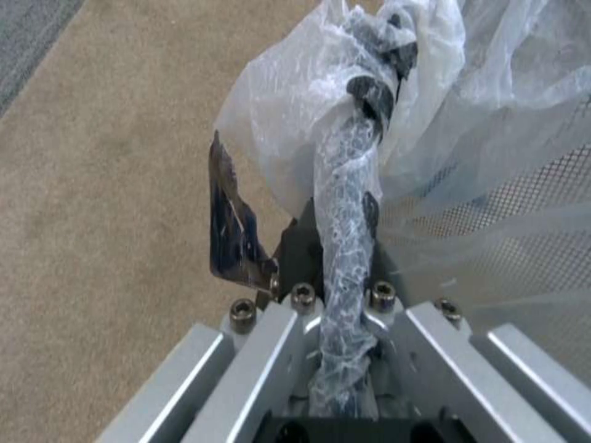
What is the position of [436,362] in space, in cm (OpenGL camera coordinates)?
(3.7, -2.7, -7.8)

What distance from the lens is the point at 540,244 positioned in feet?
0.624

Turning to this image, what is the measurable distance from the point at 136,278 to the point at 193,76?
26.6cm

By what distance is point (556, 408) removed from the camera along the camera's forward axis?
66 mm

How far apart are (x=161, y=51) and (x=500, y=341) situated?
0.574m

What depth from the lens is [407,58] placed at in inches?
4.90

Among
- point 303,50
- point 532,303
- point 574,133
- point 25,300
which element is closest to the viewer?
point 303,50

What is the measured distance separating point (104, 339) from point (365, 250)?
1.255 feet

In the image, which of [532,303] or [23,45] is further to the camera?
[23,45]

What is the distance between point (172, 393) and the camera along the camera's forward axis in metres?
0.069

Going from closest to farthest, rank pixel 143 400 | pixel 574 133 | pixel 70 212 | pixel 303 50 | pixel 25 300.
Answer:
pixel 143 400 < pixel 303 50 < pixel 574 133 < pixel 25 300 < pixel 70 212

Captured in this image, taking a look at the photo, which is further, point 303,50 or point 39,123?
point 39,123

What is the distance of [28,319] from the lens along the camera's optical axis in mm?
366

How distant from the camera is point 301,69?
5.10 inches

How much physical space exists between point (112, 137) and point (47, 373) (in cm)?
25.3

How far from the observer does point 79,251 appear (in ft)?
1.304

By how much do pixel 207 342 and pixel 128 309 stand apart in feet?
1.181

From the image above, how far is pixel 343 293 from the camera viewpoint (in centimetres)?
10.3

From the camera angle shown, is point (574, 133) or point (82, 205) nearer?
point (574, 133)

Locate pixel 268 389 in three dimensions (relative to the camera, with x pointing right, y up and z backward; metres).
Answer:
(-0.007, -0.031, -0.075)

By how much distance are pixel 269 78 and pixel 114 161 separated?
40.1cm

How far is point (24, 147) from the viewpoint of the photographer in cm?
43.4

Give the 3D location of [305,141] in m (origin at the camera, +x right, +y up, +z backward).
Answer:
(0.004, 0.026, -0.125)
